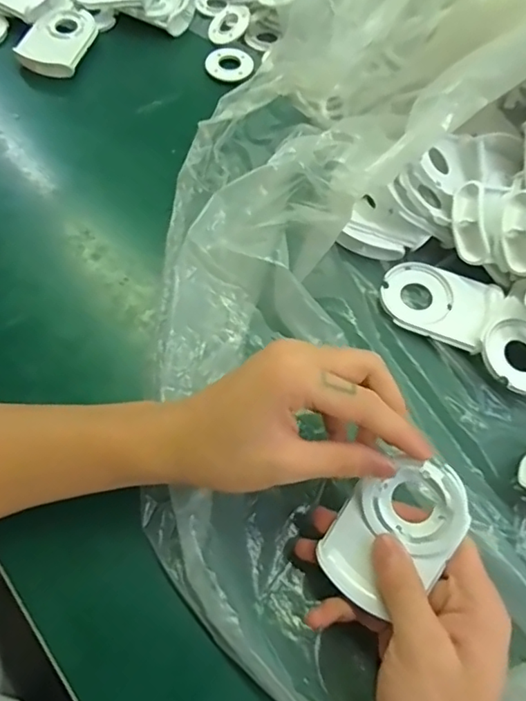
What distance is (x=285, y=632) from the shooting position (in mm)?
307

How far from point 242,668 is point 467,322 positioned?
0.266 m

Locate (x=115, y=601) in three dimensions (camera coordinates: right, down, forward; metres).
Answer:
(-0.082, 0.139, 0.305)

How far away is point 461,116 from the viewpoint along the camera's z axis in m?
0.359

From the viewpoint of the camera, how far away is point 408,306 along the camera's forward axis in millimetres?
408

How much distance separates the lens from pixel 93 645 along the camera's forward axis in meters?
0.295

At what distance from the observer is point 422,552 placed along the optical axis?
29.0 centimetres

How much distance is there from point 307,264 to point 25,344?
204 millimetres

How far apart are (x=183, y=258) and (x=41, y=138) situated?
213mm

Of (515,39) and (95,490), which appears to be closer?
(95,490)

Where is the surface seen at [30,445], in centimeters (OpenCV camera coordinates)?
(-12.0, 4.9, 28.0)

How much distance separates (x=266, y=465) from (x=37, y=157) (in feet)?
1.134

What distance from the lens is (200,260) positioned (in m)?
0.371

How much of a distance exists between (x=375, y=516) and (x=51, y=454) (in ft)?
0.570

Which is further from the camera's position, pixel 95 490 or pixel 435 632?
pixel 95 490

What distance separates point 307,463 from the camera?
10.97 inches

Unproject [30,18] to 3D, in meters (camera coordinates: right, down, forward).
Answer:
(-0.220, -0.314, 0.495)

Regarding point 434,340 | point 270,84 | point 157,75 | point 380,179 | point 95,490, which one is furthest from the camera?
point 157,75

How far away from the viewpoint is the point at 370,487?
0.303 metres

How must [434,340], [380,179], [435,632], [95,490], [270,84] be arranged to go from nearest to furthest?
1. [435,632]
2. [95,490]
3. [380,179]
4. [434,340]
5. [270,84]

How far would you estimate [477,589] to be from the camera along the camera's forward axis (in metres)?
0.271

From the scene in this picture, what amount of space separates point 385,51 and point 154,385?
33.3cm

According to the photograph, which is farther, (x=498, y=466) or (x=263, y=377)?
(x=498, y=466)
